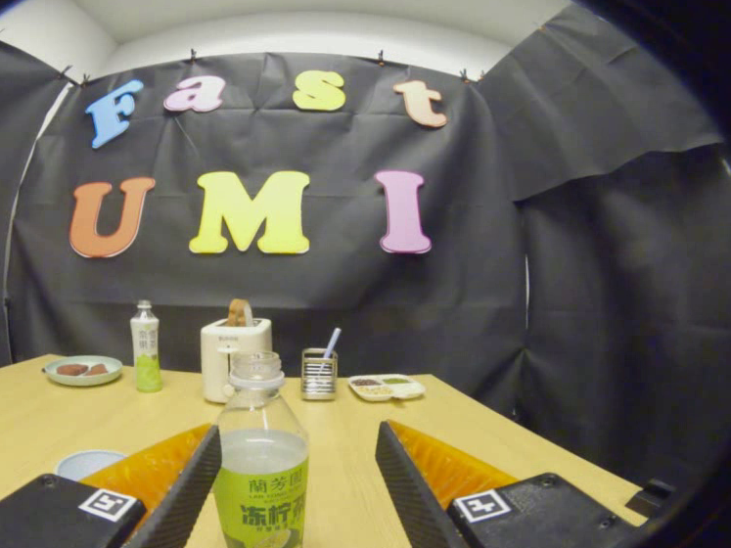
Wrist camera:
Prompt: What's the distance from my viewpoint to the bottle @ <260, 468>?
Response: 11.7 cm.

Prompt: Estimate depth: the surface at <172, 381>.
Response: 59.2 cm.

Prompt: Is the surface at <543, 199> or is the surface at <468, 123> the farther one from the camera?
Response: The surface at <468, 123>.

